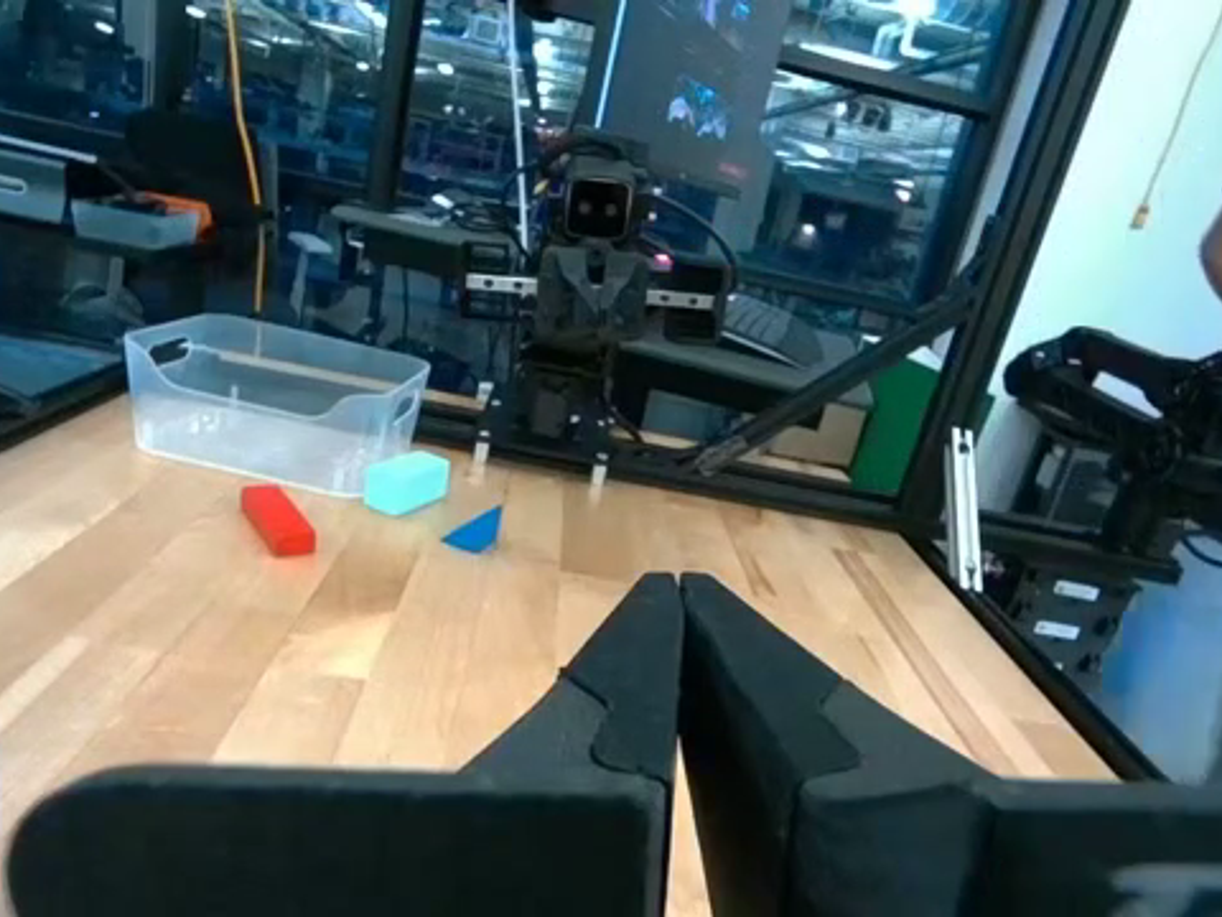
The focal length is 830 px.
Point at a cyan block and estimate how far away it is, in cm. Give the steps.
Pixel: (408, 480)
Edges: (364, 497), (448, 468)
Size in pixels = sqrt((448 - 364)^2 + (497 - 468)^2) = 89 px
True size ≈ 6.8 cm
Depth = focal length * true size / size in pixels = 830 * 6.8 / 89 = 63.4 cm
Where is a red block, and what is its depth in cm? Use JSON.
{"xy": [273, 513], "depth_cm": 53.2}
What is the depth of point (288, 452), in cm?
60.8
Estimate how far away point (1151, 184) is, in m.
2.808
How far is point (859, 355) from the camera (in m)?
0.735
